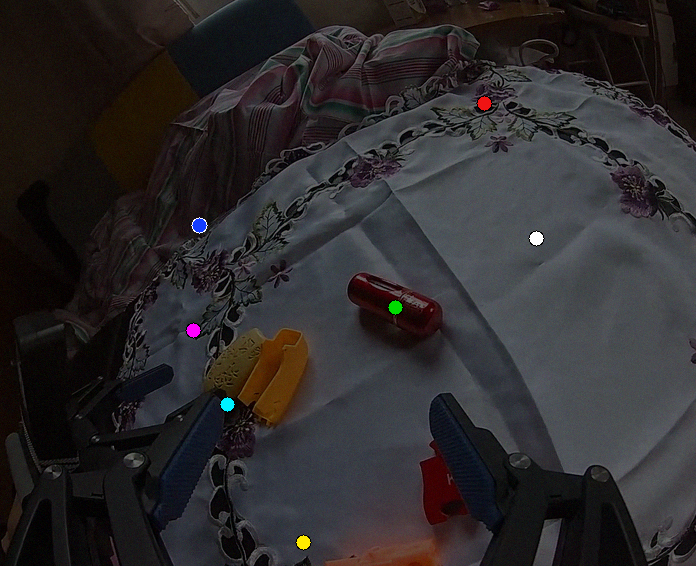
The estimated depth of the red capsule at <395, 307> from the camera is 0.199 meters.
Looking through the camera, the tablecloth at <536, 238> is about 0.203 meters away.
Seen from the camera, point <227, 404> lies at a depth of 0.235 meters.
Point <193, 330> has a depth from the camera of 0.313 meters.
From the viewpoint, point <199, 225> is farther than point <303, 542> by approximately 0.434 meters.
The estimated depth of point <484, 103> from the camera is 0.325 meters.
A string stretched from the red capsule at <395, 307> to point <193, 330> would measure 0.234 meters.
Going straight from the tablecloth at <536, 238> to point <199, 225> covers 0.585 meters.
